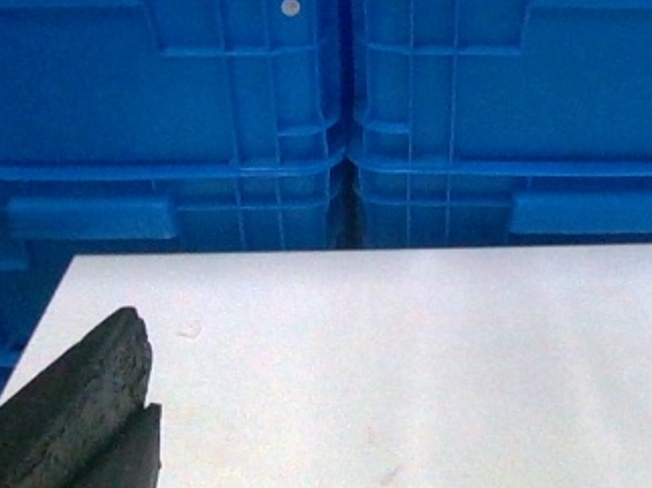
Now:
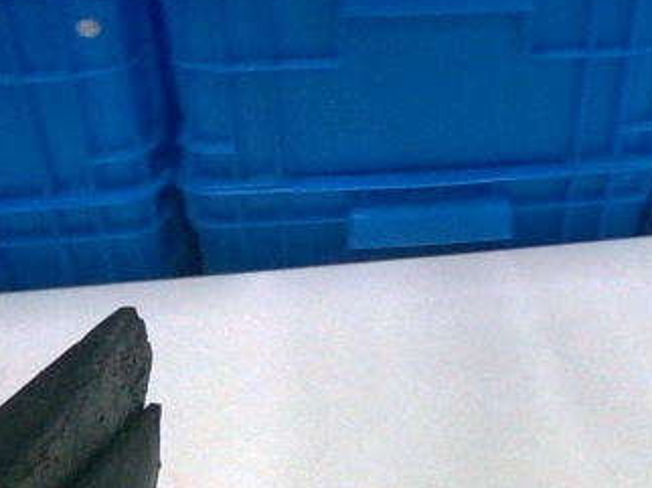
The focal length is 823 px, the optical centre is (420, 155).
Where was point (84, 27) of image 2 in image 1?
[286, 6]
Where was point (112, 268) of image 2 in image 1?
[283, 237]
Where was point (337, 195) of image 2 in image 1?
[502, 180]
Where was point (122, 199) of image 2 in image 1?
[302, 171]
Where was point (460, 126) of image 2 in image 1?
[629, 119]
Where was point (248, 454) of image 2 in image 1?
[430, 418]
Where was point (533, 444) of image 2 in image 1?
out of view
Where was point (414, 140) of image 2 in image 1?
[582, 130]
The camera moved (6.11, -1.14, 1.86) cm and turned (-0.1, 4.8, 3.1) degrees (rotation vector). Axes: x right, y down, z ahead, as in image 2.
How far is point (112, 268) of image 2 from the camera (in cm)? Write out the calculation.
Match in image 1: (283, 237)
Lens distortion: small
With the camera's turn undone = (283, 237) rotated by (0.1, -4.8, -3.1) degrees = (216, 246)
Shift in x = 216 - 112 = 104 px
Pixels from centre = 216 - 420 = -204 px
Depth = (focal length * move right - pixels from centre * move ahead) / shift = (823 * 6.11 - (-204) * 1.86) / 104 = (5028.53 - (-379.44)) / 104 = 5407.97 / 104 = 52.0 cm
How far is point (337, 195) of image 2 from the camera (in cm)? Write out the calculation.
Match in image 1: (502, 180)
Lens distortion: small
With the camera's turn undone = (502, 180) rotated by (0.1, -4.8, -3.1) degrees = (434, 176)
Shift in x = 434 - 337 = 97 px
Pixels from centre = 434 - 420 = 14 px
Depth = (focal length * move right - pixels from centre * move ahead) / shift = (823 * 6.11 - 14 * 1.86) / 97 = (5028.53 - 26.04) / 97 = 5002.49 / 97 = 51.6 cm
